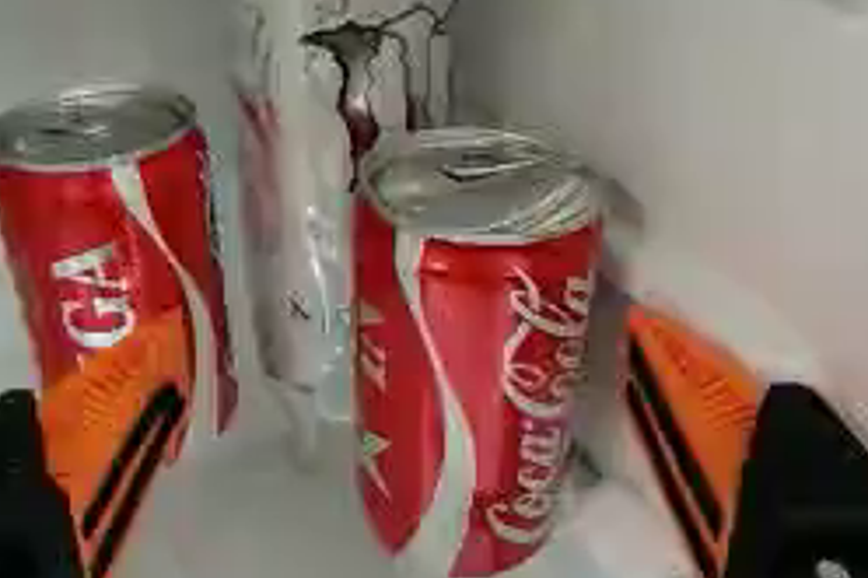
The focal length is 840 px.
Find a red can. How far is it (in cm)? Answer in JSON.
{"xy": [477, 222], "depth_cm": 17.5}
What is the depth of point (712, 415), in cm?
15.0
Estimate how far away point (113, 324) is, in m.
0.219
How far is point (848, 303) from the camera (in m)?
0.154
